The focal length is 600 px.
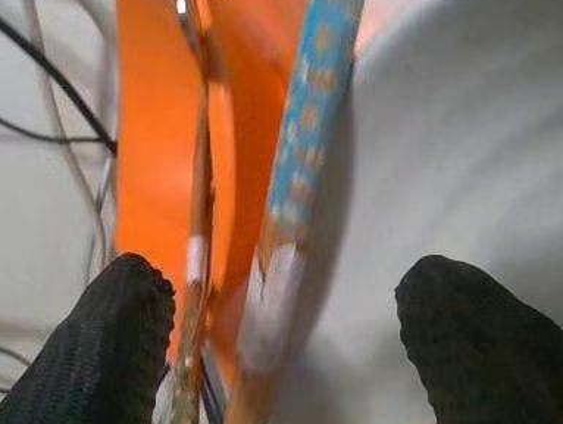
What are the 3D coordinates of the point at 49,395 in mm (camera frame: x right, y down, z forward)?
(-26, 20, 63)

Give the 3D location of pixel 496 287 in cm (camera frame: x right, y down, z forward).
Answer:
(3.2, 1.1, 9.0)

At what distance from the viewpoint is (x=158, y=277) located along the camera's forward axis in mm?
95

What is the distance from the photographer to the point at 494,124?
0.112 m

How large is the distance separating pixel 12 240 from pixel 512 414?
48.3 centimetres

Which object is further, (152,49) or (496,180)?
(152,49)

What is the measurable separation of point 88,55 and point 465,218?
407 millimetres

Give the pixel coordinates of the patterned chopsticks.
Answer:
(313, 87)

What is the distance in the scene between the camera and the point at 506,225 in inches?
4.77

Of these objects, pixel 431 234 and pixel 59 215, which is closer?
pixel 431 234

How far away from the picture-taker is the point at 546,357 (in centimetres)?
7.4

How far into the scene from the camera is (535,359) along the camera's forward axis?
73 millimetres

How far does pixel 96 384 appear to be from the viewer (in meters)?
0.065

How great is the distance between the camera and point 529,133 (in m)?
0.110

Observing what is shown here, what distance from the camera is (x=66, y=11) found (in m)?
0.449

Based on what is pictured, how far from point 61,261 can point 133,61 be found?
22.8cm

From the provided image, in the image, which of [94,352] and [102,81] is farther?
[102,81]

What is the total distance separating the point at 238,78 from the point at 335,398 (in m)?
0.120
